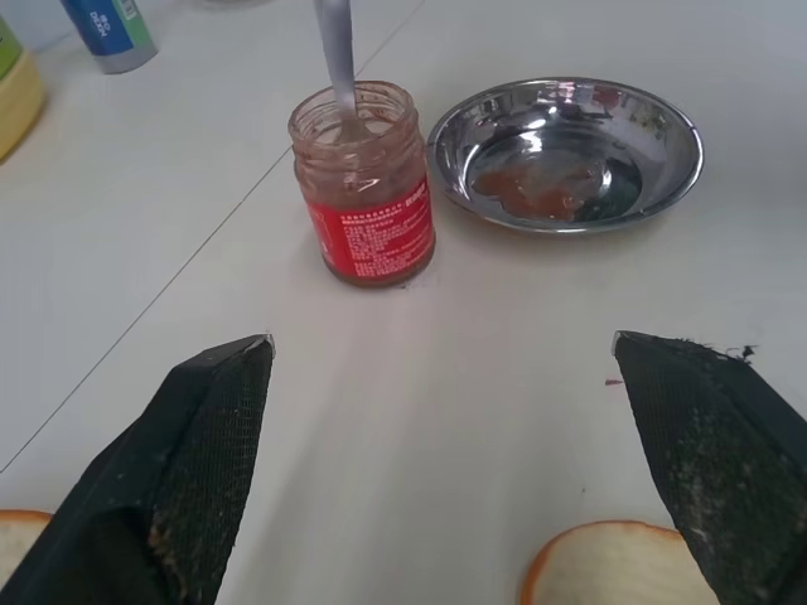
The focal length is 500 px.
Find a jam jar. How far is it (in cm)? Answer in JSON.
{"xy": [359, 164], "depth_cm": 19.4}
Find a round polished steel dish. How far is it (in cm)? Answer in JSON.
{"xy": [559, 154], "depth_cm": 29.4}
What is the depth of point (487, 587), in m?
0.157
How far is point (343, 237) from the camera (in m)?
0.221
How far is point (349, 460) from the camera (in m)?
0.191
